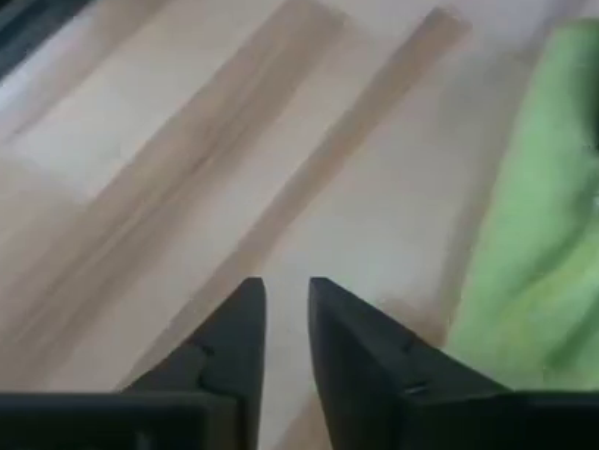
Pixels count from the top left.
Operator: Estimate the camera's range to the towel at (563, 240). (in mm) Return JSON.
Robot: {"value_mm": 155}
Operator: Estimate the camera's range to the spot at pixel (389, 402). (in mm) Return JSON.
Robot: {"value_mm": 65}
Operator: Estimate the camera's range to the spot at pixel (222, 12). (in mm) Return JSON.
Robot: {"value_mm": 168}
Operator: Estimate the camera's range to the spot at pixel (84, 91). (in mm) Return JSON.
Robot: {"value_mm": 153}
Operator: Estimate the camera's range to the spot at pixel (413, 121). (in mm) Return JSON.
Robot: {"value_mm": 165}
